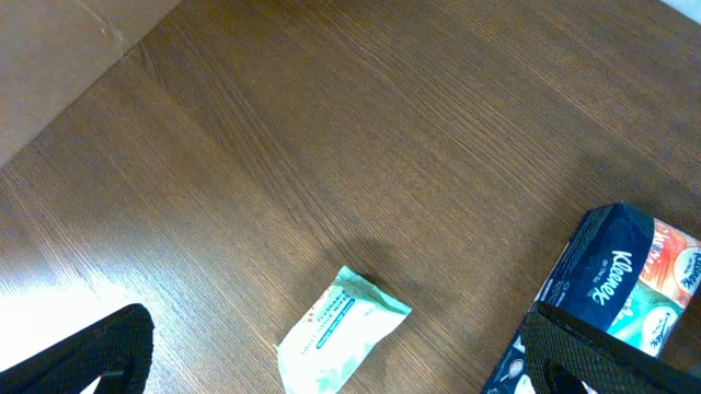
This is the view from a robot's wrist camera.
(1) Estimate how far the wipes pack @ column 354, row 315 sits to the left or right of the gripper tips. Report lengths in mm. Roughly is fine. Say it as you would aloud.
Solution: Three millimetres right.
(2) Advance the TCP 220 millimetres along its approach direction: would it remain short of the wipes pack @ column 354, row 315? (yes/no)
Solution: No.
